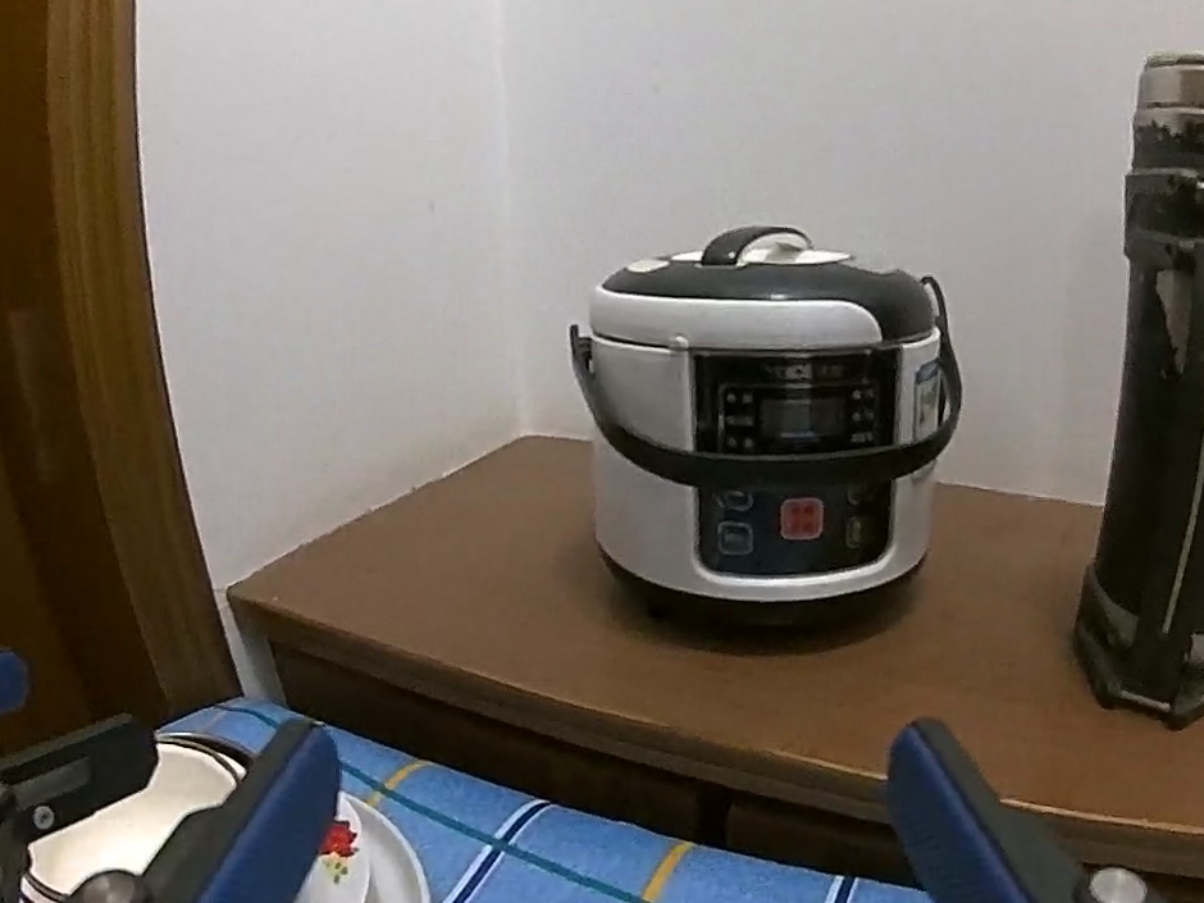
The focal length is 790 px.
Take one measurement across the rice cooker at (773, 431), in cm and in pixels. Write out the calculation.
True size ~ 21.2 cm
Edge pixels: (746, 227), (799, 618)
Apparent size = sqrt((799 - 746)**2 + (618 - 227)**2) = 395 px
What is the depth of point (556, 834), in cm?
36.0
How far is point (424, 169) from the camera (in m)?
0.636
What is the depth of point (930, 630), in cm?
43.5
